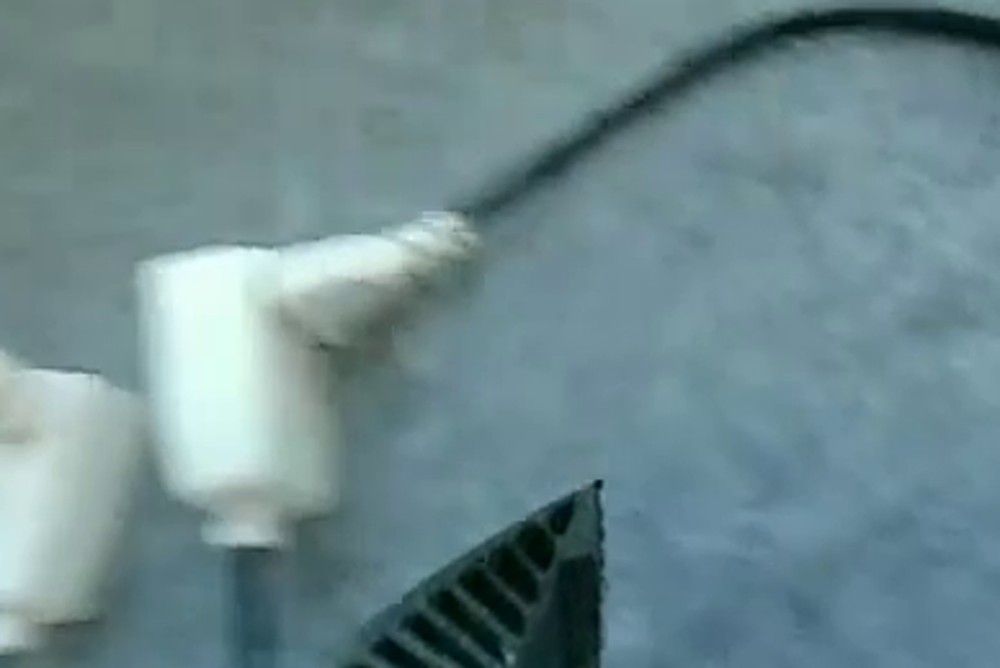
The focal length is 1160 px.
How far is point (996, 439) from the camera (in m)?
0.208
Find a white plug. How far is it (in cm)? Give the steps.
Position in the image: (240, 323)
Edge pixels: (300, 245), (337, 500)
Apparent size = √((337 − 300)² + (500 − 245)²) = 258 px
Real size ≈ 5.5 cm
Depth = focal length × real size / apparent size = 1160 × 5.5 / 258 = 24.7 cm
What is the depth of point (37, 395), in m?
0.257
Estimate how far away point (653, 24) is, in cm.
27.3
